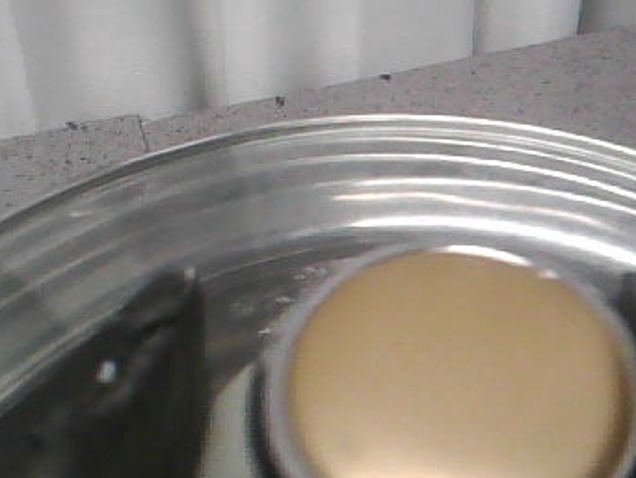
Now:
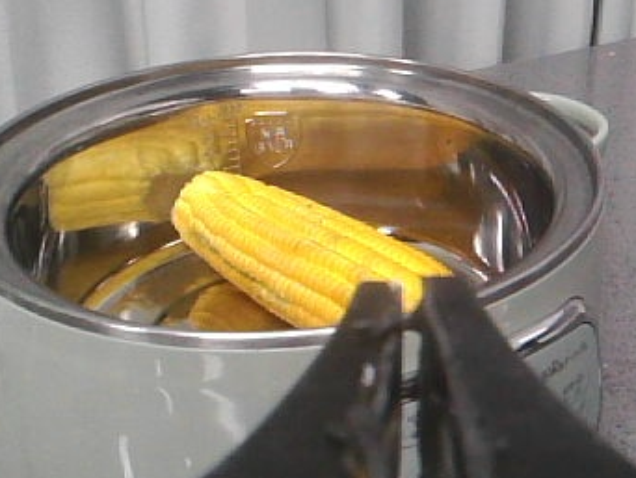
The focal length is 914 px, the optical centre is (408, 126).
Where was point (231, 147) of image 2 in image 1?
hidden
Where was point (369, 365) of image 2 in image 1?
on the gripper
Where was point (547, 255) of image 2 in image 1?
out of view
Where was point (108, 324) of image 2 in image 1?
out of view
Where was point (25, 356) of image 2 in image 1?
out of view
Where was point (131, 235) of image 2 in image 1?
out of view
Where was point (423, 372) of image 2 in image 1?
on the gripper
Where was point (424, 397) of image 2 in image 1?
on the gripper
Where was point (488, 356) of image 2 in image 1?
on the gripper
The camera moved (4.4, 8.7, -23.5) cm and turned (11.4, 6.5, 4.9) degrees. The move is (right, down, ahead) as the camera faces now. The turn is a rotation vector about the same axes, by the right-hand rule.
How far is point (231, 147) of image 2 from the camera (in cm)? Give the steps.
Same point in image 1: hidden, so can't triangulate
Depth ≈ 43.7 cm
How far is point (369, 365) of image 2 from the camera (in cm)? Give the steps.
Same point in image 1: it moves with the camera, so can't triangulate
Depth ≈ 8.8 cm
